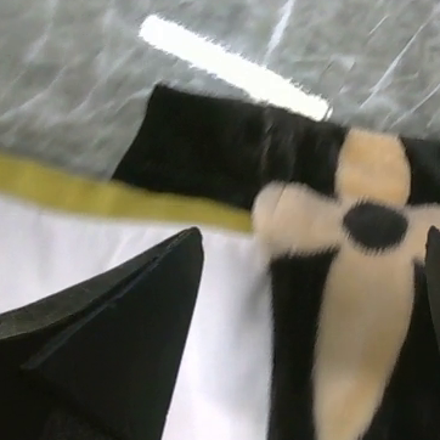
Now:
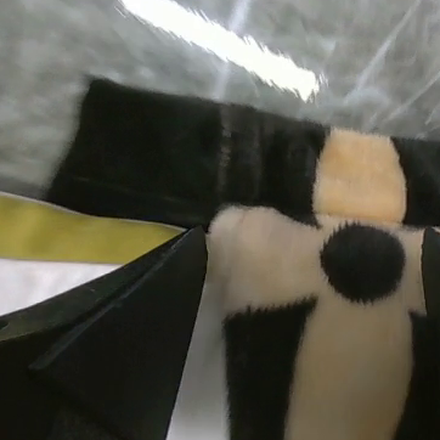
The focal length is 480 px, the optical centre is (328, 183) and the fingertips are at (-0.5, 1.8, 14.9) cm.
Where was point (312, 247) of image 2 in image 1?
[336, 214]
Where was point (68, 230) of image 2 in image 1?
[141, 201]
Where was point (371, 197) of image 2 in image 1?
[382, 181]
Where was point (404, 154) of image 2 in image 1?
[409, 150]
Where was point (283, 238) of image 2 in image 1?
[314, 206]
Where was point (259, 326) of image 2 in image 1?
[295, 267]
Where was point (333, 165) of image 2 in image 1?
[352, 156]
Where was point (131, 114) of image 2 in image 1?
[188, 113]
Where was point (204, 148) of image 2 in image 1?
[249, 141]
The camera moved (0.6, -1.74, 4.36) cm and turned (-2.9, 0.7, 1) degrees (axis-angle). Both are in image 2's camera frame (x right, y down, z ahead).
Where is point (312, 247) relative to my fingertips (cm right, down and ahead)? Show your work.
In image 1: (336, 214)
Lens distortion: small
With the camera's turn undone = (336, 214) rotated by (2.9, -0.7, -1) degrees = (330, 190)
Parallax in y = 190 - 247 = -57 px
Pixels from centre = 190 - 183 = 7 px
Depth = (focal length * move down - pixels from centre * move ahead) / parallax = (480 * (-1.74) - 7 * 4.36) / (-57) = (-835.2 - 30.52) / (-57) = -865.72 / (-57) = 15.2 cm
Right of the camera = (x - centre x) * depth / focal length = (312 - 328) * 15.2 / 480 = -0.5 cm
Down from the camera = (y - centre y) * depth / focal length = (247 - 183) * 15.2 / 480 = 2.0 cm
Offset = (right, down, depth) - fingertips = (-0.5, 2.0, 15.2) - (-0.5, 1.8, 14.9) = (0.0, 0.2, 0.3) cm
Would closing now pinch that exact spot? yes
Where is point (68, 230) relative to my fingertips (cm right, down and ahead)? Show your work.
In image 1: (141, 201)
Lens distortion: small
With the camera's turn undone = (141, 201) rotated by (2.9, -0.7, -1) degrees = (134, 180)
Parallax in x = 134 - 68 = 66 px
Pixels from centre = 134 - 328 = -194 px
Depth = (focal length * move right - pixels from centre * move ahead) / parallax = (480 * 0.6 - (-194) * 4.36) / 66 = (288 - (-845.84)) / 66 = 1133.84 / 66 = 17.2 cm
Right of the camera = (x - centre x) * depth / focal length = (68 - 328) * 17.2 / 480 = -9.3 cm
Down from the camera = (y - centre y) * depth / focal length = (230 - 183) * 17.2 / 480 = 1.7 cm
Offset = (right, down, depth) - fingertips = (-9.3, 1.7, 17.2) - (-0.5, 1.8, 14.9) = (-8.8, -0.1, 2.3) cm
Would closing now pinch that exact spot? no
